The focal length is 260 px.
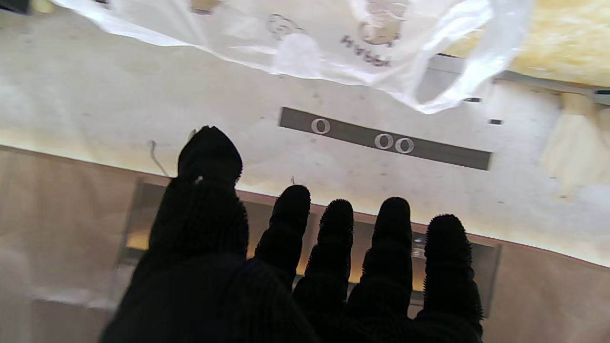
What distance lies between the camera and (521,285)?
0.508 meters

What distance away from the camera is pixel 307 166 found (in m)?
0.495

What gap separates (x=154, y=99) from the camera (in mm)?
470

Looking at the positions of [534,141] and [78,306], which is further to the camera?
[534,141]

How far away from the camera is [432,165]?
52.4 centimetres

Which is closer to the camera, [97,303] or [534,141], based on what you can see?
[97,303]

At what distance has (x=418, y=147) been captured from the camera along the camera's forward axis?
1.714 ft

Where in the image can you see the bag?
[334,34]

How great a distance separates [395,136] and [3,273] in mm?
732

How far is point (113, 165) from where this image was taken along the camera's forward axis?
0.450 m

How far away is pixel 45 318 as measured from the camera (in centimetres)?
41.7

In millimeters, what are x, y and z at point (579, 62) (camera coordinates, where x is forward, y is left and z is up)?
(364, -399, 163)

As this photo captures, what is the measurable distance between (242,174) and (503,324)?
1.886 ft

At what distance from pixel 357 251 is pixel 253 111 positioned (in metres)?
0.331

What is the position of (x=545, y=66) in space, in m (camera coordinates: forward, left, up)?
(0.406, -0.387, 0.173)

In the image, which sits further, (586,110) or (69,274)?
(586,110)

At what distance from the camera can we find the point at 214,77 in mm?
484

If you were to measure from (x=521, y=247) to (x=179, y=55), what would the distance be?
766 mm
